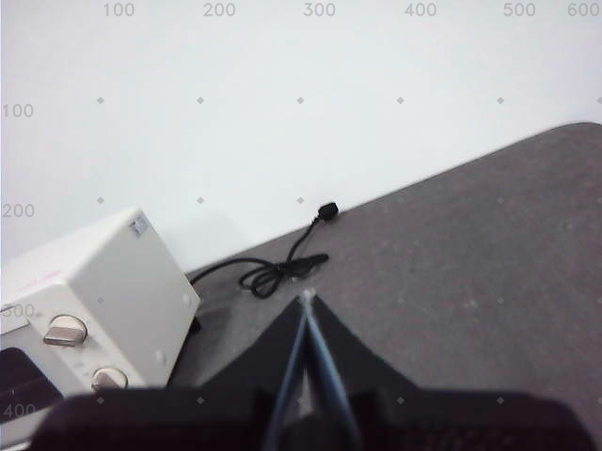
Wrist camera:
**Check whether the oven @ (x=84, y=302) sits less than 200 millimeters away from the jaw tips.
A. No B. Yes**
A. No

